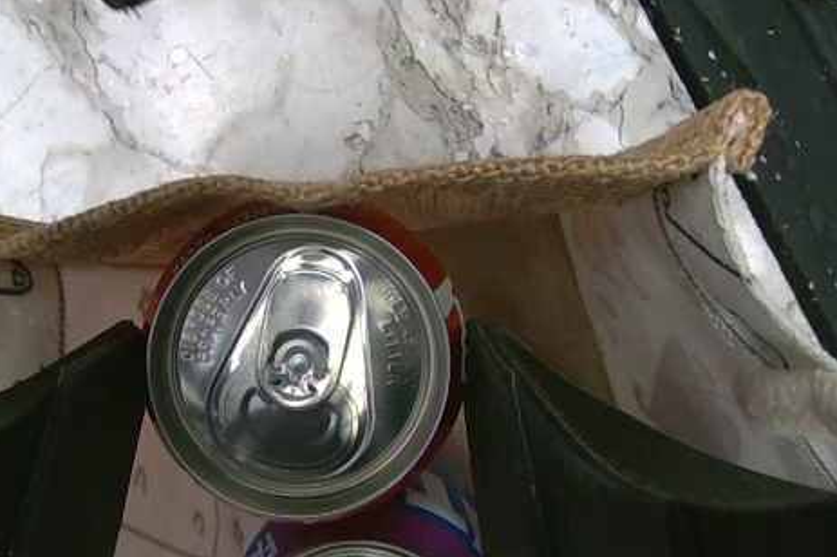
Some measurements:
Question: What side-to-side motion aligns the claw with the canvas bag at (575, 292)? Answer in mm. A rough figure will do.
Answer: 91 right

Question: If the gripper moves 50 mm in the direction it points, is it still short of the canvas bag at (575, 292), or not? (Y/N)
Answer: Y

